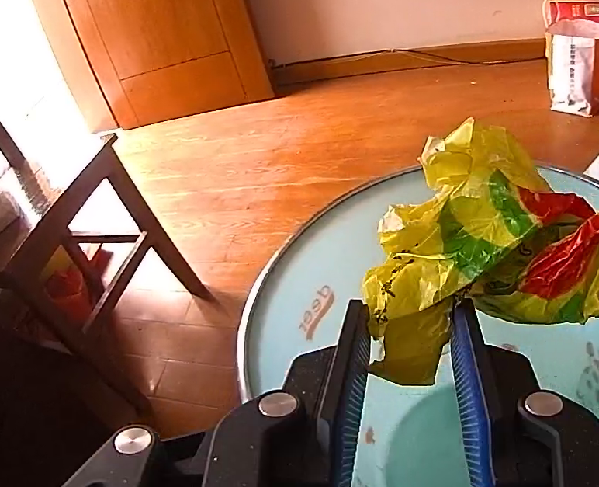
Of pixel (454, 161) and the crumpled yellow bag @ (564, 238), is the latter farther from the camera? no
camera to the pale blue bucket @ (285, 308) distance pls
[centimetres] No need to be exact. 27 cm
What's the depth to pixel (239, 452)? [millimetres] 71 mm
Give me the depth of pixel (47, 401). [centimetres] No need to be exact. 79 cm
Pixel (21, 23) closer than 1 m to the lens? no
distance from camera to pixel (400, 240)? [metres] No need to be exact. 0.12 m
